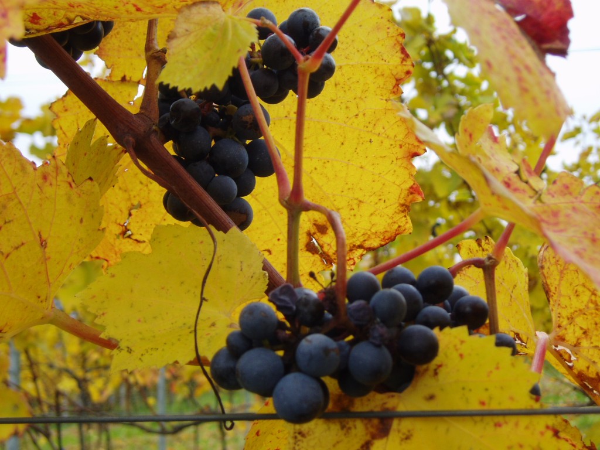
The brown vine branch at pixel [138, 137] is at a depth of two hundred ninety-eight millimetres.
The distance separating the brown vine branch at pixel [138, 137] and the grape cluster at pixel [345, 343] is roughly one hundred eleven millimetres.
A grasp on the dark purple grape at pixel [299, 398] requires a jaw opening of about thirteen millimetres.
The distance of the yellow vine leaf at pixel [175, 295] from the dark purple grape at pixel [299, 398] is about sixty-four millimetres.
